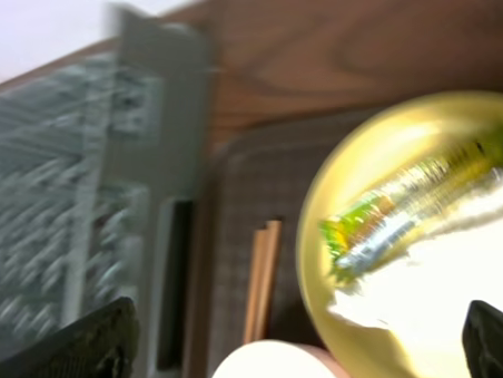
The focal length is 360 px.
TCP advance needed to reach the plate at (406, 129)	0.156 m.
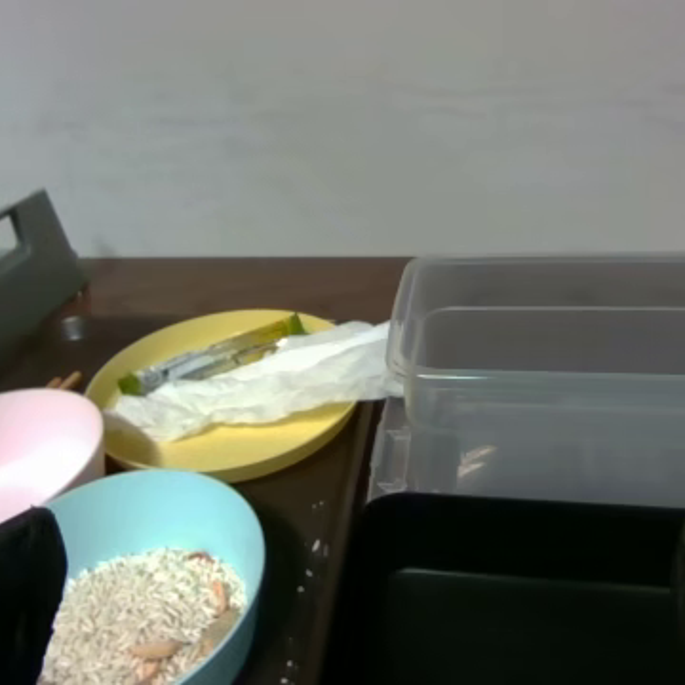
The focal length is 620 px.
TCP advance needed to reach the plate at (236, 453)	0.237 m.
